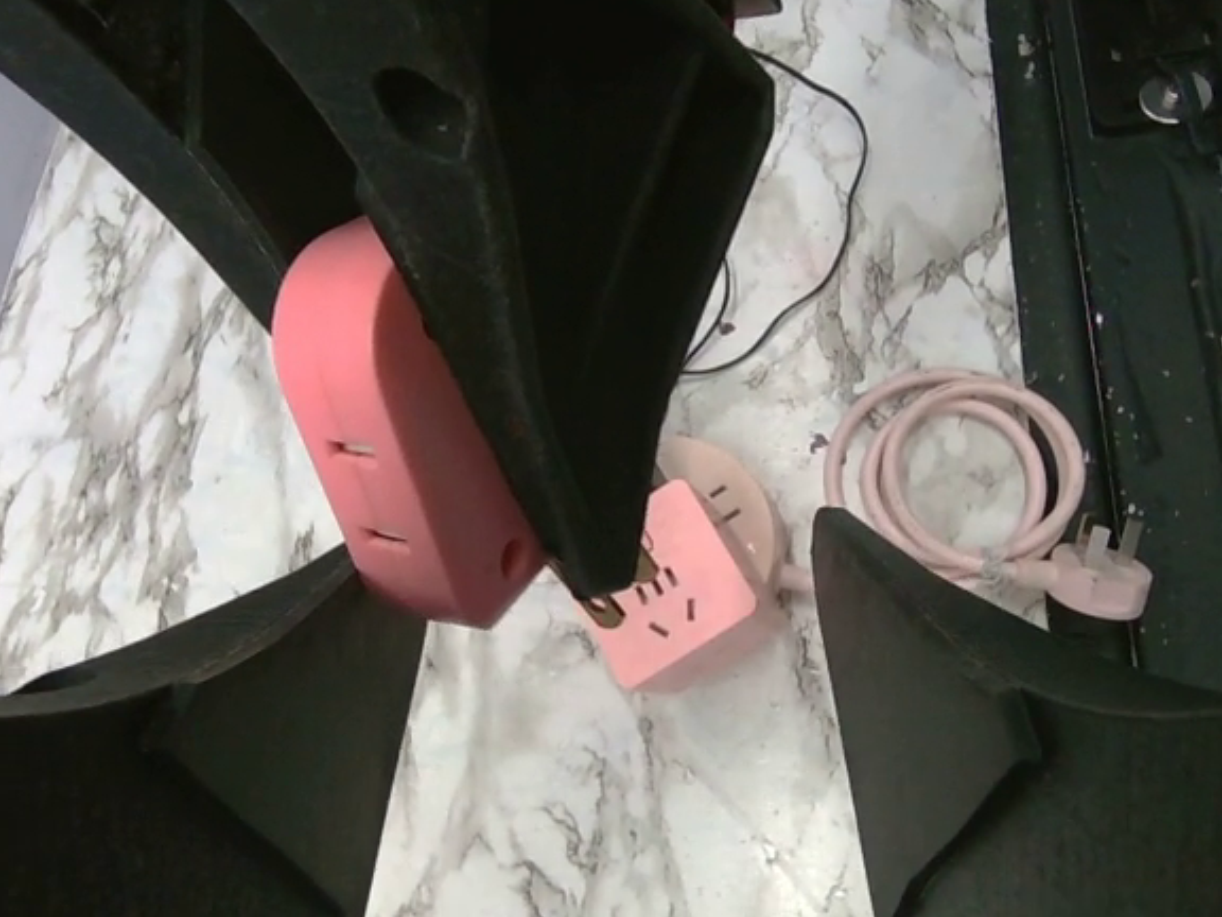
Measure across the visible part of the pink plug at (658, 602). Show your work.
Actual size ≈ 5.9 cm
Endpoints: (600, 645), (730, 550)
Size in the image = √((730 − 600)² + (645 − 550)²) = 161 px
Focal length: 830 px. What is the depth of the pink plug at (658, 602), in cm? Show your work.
Depth = focal length × actual size ÷ size in the image = 830 × 5.9 ÷ 161 = 30.4 cm
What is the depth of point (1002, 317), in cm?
38.9
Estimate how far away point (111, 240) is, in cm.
60.9
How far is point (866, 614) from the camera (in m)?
0.110
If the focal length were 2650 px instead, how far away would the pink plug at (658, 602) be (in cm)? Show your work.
Depth = focal length × actual size ÷ size in the image = 2650 × 5.9 ÷ 161 = 97.1 cm
